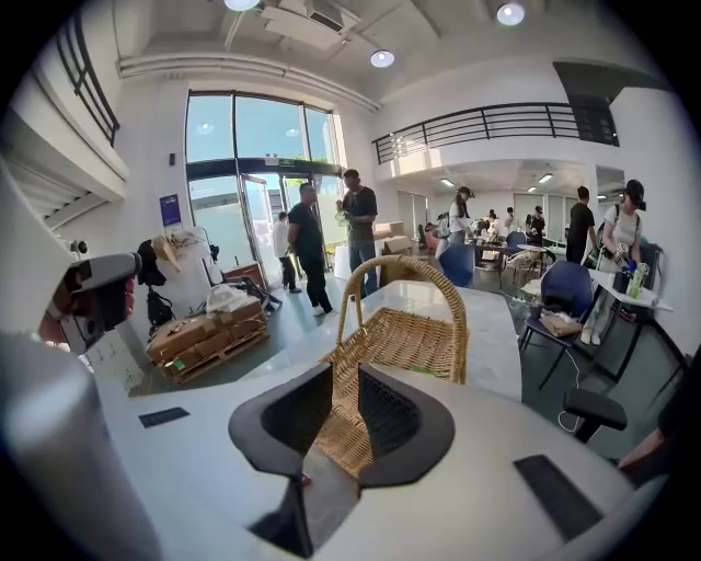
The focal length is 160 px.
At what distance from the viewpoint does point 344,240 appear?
14.061 ft

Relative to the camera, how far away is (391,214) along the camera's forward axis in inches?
203.14

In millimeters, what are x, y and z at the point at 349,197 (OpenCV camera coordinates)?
(33, -1048, 1923)

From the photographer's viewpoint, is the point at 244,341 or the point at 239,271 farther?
the point at 239,271

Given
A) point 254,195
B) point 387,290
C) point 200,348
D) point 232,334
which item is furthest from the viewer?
point 254,195

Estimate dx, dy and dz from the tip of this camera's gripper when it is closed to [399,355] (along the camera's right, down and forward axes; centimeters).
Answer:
(8.8, 6.2, 13.5)

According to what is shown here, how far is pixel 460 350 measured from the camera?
12.5 cm

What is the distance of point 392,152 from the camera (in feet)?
12.785

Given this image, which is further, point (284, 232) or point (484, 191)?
point (484, 191)

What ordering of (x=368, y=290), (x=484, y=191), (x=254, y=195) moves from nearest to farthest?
(x=368, y=290) < (x=254, y=195) < (x=484, y=191)

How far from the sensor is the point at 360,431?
0.255 metres

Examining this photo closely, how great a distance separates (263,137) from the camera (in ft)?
8.280

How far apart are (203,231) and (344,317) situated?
284.7 centimetres

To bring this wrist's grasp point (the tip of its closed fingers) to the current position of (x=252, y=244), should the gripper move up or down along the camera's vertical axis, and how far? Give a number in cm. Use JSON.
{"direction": "up", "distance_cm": 77.9}

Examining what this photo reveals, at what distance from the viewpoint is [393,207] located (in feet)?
17.100

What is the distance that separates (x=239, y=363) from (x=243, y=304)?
25.55 inches

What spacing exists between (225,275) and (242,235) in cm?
97.7

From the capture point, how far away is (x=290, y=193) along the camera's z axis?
325.8cm

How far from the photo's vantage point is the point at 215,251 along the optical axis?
6.890 ft

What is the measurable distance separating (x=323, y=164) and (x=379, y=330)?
4.347m

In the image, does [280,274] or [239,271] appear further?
[280,274]

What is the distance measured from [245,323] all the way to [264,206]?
7.987 ft

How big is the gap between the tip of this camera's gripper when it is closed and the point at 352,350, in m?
0.150

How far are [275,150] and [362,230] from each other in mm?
2799

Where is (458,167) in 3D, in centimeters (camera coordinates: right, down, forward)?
(264.4, -274.6, 304.2)

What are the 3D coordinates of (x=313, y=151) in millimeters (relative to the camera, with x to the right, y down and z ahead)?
(-803, -3137, 3342)

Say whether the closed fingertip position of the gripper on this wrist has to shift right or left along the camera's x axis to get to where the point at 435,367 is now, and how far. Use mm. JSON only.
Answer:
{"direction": "right", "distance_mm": 133}
